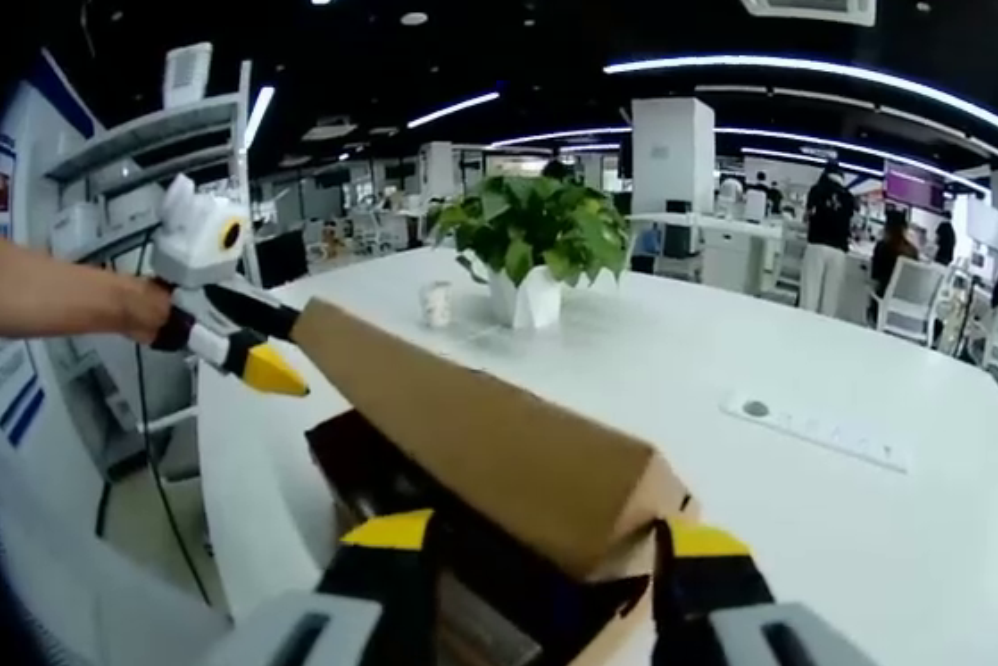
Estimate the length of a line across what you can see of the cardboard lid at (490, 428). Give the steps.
Physical size: about 4.1 cm
Opposite edges: (460, 497), (511, 382)
Size in the image = sqrt((511 - 460)^2 + (497 - 382)^2) = 126 px
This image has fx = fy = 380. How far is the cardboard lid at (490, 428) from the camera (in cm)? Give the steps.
Depth = focal length * physical size / size in the image = 380 * 4.1 / 126 = 12.4 cm
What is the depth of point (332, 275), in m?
1.343
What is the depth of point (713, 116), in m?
4.614
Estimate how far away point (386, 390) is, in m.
0.154
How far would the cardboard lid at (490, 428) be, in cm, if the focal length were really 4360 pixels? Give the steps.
Depth = focal length * physical size / size in the image = 4360 * 4.1 / 126 = 141.9 cm
